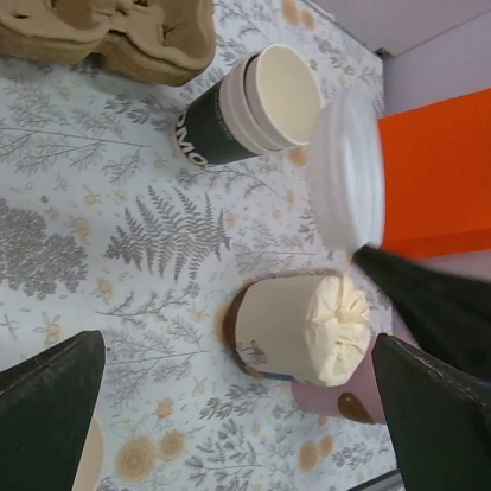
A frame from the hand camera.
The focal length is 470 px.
Q1. Estimate the physical length of the white lid from the picture. I need it in cm. A rough figure will do. Answer in JSON.
A1. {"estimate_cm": 7}

Q2. In three-dimensional space, how far apart are the cup located at x=282, y=91 and the white lid located at x=345, y=166? I need it in cm. A rough figure will do. Answer in JSON.
A2. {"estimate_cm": 23}

Q3. For this image, determine the depth of the cup located at x=282, y=91. I need it in cm. A rough figure will do. Answer in JSON.
A3. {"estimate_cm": 41}

